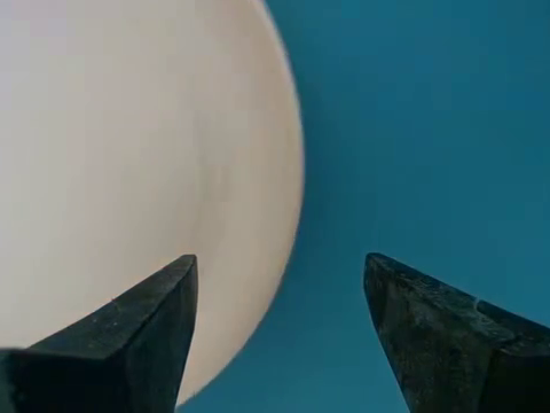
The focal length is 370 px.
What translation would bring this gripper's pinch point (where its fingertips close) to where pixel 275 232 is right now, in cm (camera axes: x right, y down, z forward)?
(-0.3, -1.1, 1.8)

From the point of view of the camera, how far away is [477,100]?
14.7cm

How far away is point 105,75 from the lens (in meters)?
0.132

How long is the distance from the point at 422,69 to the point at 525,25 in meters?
0.041

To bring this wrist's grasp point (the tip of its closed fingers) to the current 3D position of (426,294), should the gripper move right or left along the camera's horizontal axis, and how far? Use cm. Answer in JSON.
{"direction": "right", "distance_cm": 2.8}

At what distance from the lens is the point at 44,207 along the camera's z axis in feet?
0.457

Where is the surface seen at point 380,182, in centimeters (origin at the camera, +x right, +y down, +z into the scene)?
(4.1, -0.9, 14.8)

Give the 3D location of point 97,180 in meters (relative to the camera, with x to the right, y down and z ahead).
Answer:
(-0.068, -0.010, 0.137)

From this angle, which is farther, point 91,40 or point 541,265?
point 541,265

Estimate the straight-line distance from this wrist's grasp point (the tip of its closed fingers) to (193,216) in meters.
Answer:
0.049

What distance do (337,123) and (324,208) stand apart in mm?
33

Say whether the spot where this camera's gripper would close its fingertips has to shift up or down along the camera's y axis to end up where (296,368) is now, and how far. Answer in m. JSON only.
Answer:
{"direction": "down", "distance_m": 0.048}

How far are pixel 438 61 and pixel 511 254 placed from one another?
0.083 m

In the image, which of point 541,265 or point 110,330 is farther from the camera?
point 541,265

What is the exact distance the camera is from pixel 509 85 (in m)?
0.147

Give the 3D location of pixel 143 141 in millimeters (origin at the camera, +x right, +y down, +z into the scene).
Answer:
(-49, -24, 135)

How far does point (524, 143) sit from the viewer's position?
15.0 cm

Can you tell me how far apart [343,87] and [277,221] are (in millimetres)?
58

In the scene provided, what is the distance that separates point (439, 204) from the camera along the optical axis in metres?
0.151

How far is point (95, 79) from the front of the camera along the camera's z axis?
0.435 feet

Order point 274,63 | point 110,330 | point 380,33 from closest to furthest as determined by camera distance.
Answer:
point 110,330
point 274,63
point 380,33

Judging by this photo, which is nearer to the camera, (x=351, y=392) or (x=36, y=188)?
(x=36, y=188)

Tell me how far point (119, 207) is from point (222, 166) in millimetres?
43

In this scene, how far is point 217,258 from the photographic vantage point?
0.139 metres

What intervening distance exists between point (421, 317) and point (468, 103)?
102 mm

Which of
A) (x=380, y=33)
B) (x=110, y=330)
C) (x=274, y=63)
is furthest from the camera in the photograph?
(x=380, y=33)

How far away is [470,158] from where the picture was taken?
149 mm
